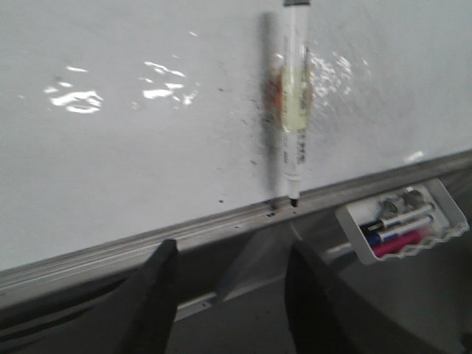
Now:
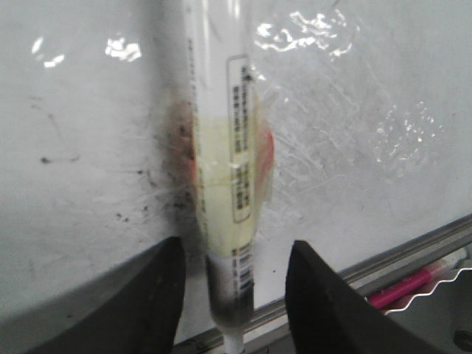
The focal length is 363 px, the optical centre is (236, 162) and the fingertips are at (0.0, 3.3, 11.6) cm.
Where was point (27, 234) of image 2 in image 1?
[210, 122]
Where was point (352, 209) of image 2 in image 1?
[353, 139]
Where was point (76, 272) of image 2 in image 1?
[224, 145]
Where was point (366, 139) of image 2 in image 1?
[358, 97]
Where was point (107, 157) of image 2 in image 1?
[242, 91]
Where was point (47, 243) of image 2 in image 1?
[216, 128]
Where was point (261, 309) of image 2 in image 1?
[304, 192]
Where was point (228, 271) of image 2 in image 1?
[294, 141]
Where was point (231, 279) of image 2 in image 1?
[296, 146]
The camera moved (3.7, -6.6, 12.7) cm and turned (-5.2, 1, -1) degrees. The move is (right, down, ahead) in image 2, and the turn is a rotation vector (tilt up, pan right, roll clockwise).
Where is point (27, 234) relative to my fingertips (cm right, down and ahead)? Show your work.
Match in image 1: (210, 122)
Lens distortion: small
Without the rotation = (210, 122) rotated by (5.2, -1, 1) degrees = (204, 88)
Disparity in x = 204 − 27 = 177 px
Pixels from centre = 204 − 236 = -32 px
Depth = (focal length × move right − pixels from centre × move ahead) ÷ disparity = (363 × 3.7 − (-32) × 12.7) ÷ 177 = (1343.1 − (-406.4)) ÷ 177 = 1749.5 ÷ 177 = 9.9 cm
Right of the camera = (x − centre x) × depth ÷ focal length = (27 − 236) × 9.9 ÷ 363 = -5.7 cm
Down from the camera = (y − centre y) × depth ÷ focal length = (234 − 162) × 9.9 ÷ 363 = 2.0 cm
Offset = (right, down, depth) − fingertips = (-5.7, 2.0, 9.9) − (0.0, 3.3, 11.6) = (-5.7, -1.3, -1.7) cm
Between the fingers? no
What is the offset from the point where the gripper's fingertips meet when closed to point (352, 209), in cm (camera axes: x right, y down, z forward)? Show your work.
Match in image 1: (353, 139)
Lens distortion: small
Without the rotation = (353, 139) rotated by (5.2, -1, 1) degrees = (348, 108)
Disparity in y = 108 − 209 = -101 px
Pixels from centre = 108 − 162 = -54 px
Depth = (focal length × move down − pixels from centre × move ahead) ÷ disparity = (363 × (-6.6) − (-54) × 12.7) ÷ (-101) = (-2395.8 − (-685.8)) ÷ (-101) = -1710 ÷ (-101) = 16.9 cm
Right of the camera = (x − centre x) × depth ÷ focal length = (352 − 236) × 16.9 ÷ 363 = 5.4 cm
Down from the camera = (y − centre y) × depth ÷ focal length = (209 − 162) × 16.9 ÷ 363 = 2.2 cm
Offset = (right, down, depth) − fingertips = (5.4, 2.2, 16.9) − (0.0, 3.3, 11.6) = (5.4, -1.1, 5.3) cm
Between the fingers? no
